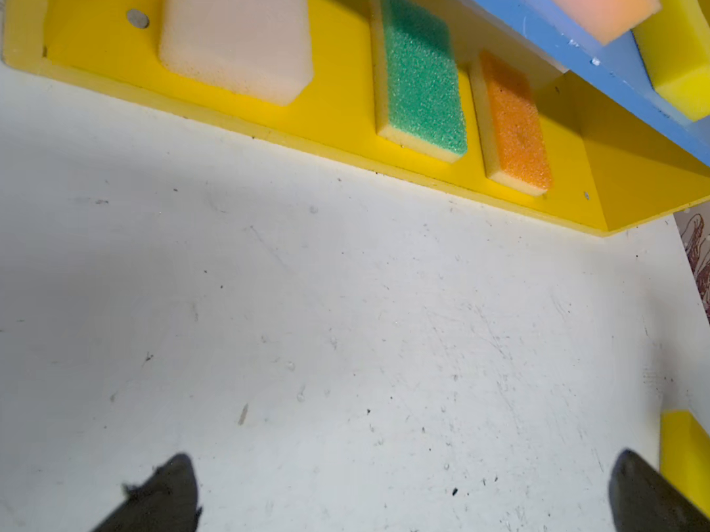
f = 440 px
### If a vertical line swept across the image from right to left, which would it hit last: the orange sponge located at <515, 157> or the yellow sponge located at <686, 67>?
the orange sponge

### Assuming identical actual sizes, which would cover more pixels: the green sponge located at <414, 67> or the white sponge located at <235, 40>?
the white sponge

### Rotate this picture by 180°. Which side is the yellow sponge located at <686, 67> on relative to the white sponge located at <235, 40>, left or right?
left

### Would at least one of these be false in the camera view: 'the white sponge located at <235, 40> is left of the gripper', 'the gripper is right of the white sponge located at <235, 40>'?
no

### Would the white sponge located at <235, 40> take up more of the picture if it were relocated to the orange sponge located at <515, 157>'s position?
no

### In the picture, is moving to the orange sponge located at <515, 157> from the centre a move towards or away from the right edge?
towards

